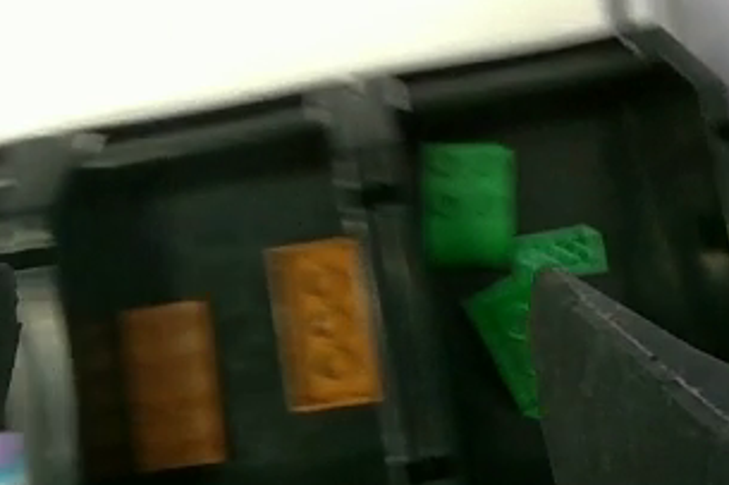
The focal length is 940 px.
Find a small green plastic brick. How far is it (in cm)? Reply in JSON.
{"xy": [464, 177], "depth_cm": 37.0}
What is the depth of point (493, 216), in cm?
36.6
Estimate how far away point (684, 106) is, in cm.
33.1
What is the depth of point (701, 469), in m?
0.083
